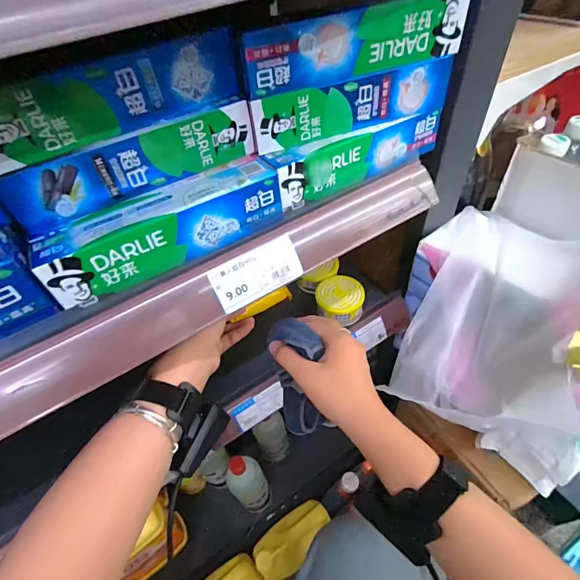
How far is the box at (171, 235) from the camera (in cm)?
28.4
